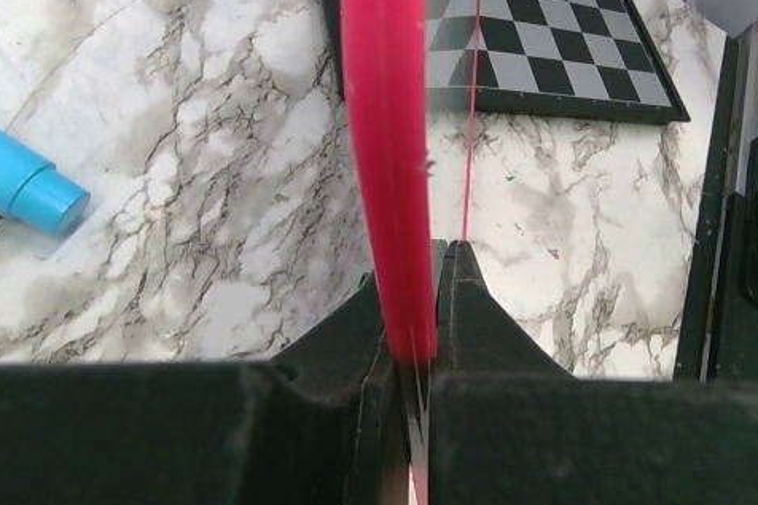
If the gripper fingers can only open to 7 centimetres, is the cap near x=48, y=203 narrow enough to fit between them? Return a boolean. True
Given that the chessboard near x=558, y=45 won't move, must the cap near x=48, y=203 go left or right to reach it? Right.
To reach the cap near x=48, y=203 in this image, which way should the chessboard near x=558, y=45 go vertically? Down.
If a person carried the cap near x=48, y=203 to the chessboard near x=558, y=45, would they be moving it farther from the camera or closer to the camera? Farther.
